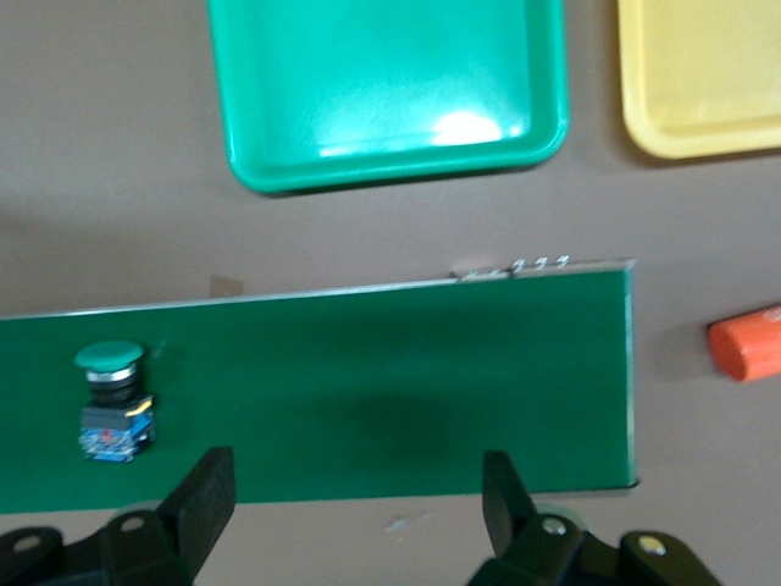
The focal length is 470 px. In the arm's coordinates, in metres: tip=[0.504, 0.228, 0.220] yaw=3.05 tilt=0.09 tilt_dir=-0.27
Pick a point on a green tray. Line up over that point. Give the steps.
Green tray: at (343, 92)
Where the gripper would land: (395, 360)
Error right in the image ~ -0.043 m
Error up in the image ~ 0.197 m
Image right, in the arm's axes = (cos(yaw), sin(yaw)) = (cos(3.05), sin(3.05)) = (-0.996, 0.091)
Image up, in the arm's axes = (-sin(yaw), cos(yaw)) = (-0.091, -0.996)
Move = error right * image right + error up * image up = -0.043 * (-0.996, 0.091) + 0.197 * (-0.091, -0.996) = (0.025, -0.200) m
Target = tip + move = (0.504, 0.228) + (0.025, -0.200) = (0.529, 0.028) m
Distance to move = sqrt(0.025**2 + (-0.200)**2) = 0.202 m
Lined up already (within 0.02 m)? 0.202 >= 0.02, so no
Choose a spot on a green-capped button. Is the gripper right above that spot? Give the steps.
Green-capped button: at (104, 357)
Where the gripper would land: (395, 360)
Error right in the image ~ -0.201 m
Error up in the image ~ 0.004 m
Image right, in the arm's axes = (cos(yaw), sin(yaw)) = (cos(3.05), sin(3.05)) = (-0.996, 0.091)
Image up, in the arm's axes = (-sin(yaw), cos(yaw)) = (-0.091, -0.996)
Move = error right * image right + error up * image up = -0.201 * (-0.996, 0.091) + 0.004 * (-0.091, -0.996) = (0.200, -0.022) m
Target = tip + move = (0.504, 0.228) + (0.200, -0.022) = (0.704, 0.206) m
Distance to move = sqrt(0.200**2 + (-0.022)**2) = 0.201 m
Lined up (within 0.02 m)? 0.201 >= 0.02, so no
